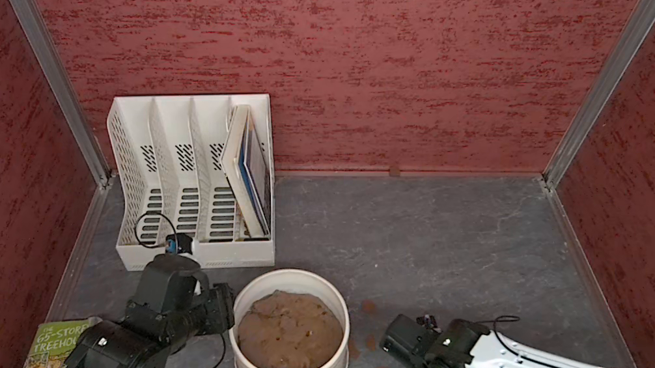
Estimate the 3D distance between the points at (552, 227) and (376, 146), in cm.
47.2
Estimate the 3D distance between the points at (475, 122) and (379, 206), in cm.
30.8
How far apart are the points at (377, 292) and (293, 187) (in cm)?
35.8
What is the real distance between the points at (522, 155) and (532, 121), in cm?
11.3
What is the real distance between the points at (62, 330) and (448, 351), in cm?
72.3
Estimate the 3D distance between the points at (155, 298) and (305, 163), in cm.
77.2
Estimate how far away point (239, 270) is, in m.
1.038
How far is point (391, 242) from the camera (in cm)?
110.1
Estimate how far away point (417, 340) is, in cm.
67.4
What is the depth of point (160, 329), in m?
0.536
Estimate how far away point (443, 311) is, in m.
0.991
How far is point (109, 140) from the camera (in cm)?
96.7
